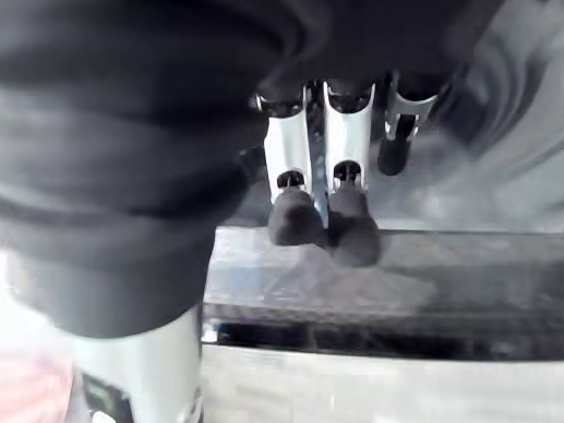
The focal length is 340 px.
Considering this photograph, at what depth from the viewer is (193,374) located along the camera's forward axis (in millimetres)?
83

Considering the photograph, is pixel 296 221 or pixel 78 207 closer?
pixel 78 207

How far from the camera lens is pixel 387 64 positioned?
0.298 feet

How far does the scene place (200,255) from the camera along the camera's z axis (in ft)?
0.226

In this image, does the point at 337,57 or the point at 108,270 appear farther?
the point at 337,57

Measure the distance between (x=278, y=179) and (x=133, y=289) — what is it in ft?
0.297

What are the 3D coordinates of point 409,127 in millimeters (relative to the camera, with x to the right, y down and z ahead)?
(51, -34, 141)

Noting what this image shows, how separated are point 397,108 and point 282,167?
48mm

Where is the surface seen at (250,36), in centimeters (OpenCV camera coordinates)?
(-0.5, -2.8, 5.8)

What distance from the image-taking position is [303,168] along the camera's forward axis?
0.480 feet

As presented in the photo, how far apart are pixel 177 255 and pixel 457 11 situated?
7.7 centimetres

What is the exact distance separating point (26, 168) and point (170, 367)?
0.050m

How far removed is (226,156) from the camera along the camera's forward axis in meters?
0.065

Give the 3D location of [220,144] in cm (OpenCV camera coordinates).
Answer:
(-1.1, -1.2, 6.2)

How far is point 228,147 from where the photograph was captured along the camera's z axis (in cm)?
6.4

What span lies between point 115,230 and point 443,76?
0.346 feet

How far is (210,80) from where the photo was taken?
0.056 m

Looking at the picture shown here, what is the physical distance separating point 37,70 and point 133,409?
71 mm

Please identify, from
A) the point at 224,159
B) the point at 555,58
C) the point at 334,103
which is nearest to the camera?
the point at 224,159

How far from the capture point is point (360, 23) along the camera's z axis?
0.074 metres

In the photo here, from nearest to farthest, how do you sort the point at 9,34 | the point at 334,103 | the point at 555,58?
the point at 9,34 < the point at 334,103 < the point at 555,58

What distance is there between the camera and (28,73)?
4.6cm

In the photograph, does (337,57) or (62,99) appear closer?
(62,99)
